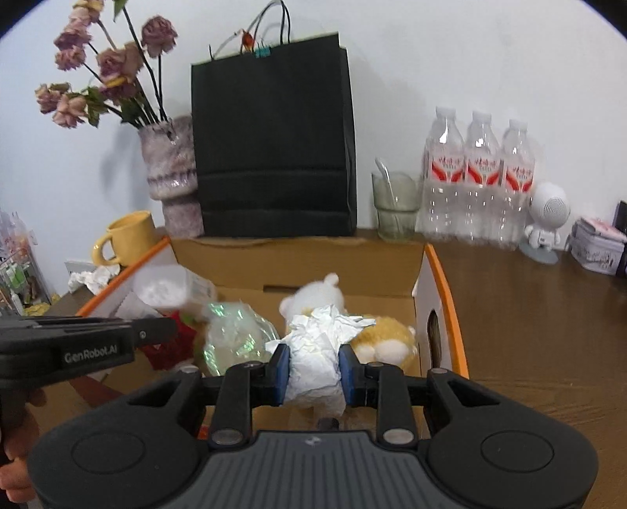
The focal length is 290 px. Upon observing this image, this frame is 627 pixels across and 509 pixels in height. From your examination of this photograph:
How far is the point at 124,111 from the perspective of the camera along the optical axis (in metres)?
0.39

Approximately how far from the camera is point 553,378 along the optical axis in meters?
0.21

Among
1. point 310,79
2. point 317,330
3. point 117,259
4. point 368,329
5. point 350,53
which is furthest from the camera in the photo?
point 117,259

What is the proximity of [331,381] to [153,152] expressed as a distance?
510mm

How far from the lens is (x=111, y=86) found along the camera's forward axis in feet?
0.95

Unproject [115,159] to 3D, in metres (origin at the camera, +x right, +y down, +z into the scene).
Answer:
(-0.548, -0.339, 0.613)

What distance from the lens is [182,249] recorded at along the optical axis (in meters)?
0.37

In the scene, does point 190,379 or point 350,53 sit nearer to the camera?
point 190,379

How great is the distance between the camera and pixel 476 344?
0.864 feet

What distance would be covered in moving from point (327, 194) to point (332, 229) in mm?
54

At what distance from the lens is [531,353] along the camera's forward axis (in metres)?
0.24

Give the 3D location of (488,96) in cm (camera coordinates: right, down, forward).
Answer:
(29.0, -31.0, 34.9)

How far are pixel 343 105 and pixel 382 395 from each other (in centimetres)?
36.8

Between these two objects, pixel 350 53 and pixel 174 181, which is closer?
pixel 350 53

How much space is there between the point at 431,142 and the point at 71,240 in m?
1.25

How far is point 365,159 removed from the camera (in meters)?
0.48

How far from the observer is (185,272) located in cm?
25.6

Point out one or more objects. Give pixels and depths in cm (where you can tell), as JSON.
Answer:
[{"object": "glass", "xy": [396, 208]}, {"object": "crumpled white paper", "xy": [318, 352], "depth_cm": 13.5}, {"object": "white figurine", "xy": [547, 219], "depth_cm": 36.5}, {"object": "box", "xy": [298, 255], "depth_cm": 33.4}]
